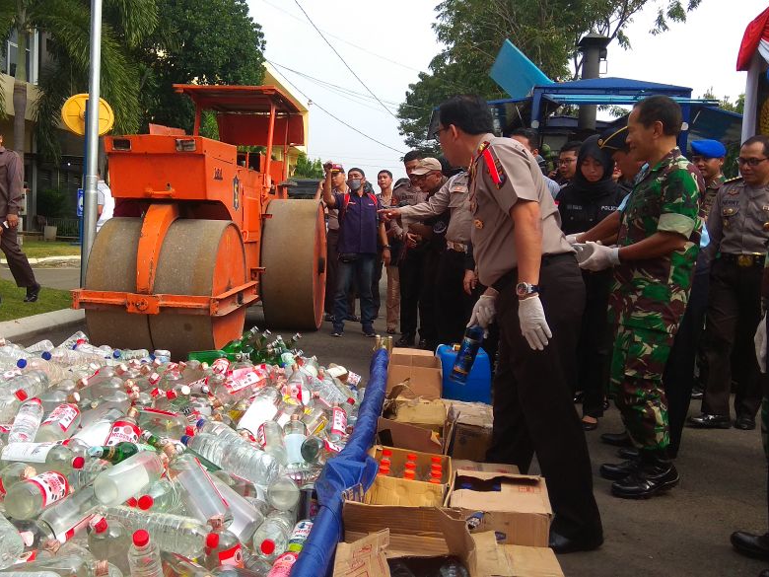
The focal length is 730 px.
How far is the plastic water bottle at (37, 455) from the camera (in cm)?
314.3
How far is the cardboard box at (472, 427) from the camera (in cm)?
419.9
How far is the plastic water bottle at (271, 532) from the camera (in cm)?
294.9
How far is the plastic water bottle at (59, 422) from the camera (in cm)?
372.5
